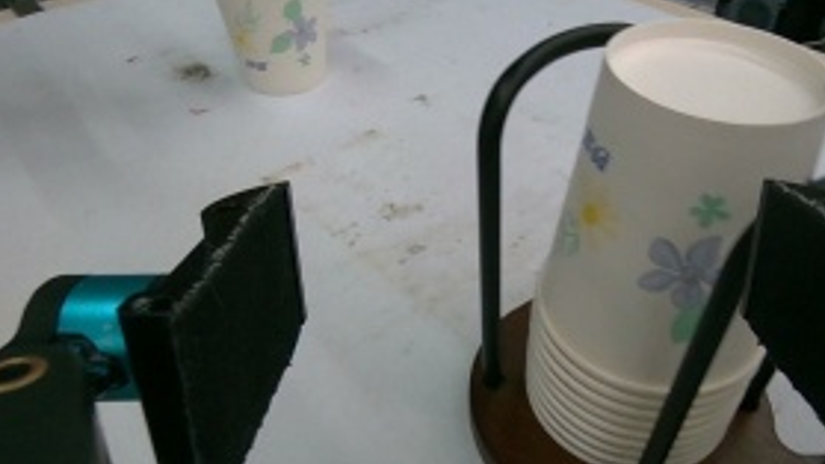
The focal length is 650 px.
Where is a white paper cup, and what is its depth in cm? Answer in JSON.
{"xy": [276, 42], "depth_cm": 38.7}
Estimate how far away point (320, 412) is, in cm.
23.4
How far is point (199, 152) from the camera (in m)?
0.359
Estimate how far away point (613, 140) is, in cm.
14.7
